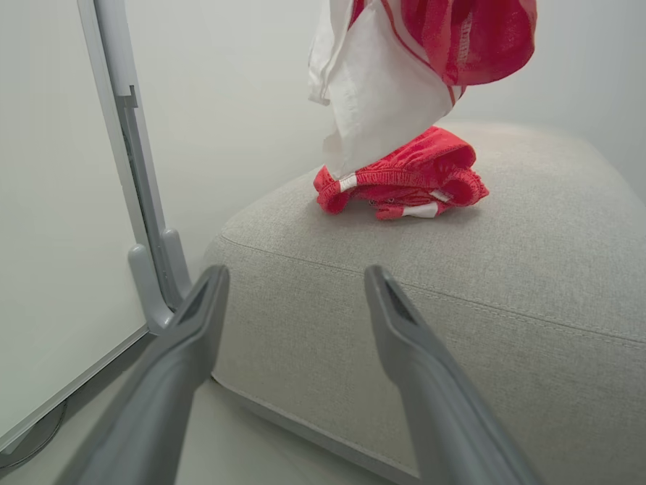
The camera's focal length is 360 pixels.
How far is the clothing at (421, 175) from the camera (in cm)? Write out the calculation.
Actual size ≈ 17.5 cm
Edge pixels: (323, 209), (475, 157)
Apparent size = sqrt((475 - 323)^2 + (209 - 157)^2) = 161 px
Depth = focal length * actual size / apparent size = 360 * 17.5 / 161 = 39.1 cm
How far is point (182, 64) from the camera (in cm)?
65.9
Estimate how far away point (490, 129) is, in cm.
83.9
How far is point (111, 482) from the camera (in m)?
0.052
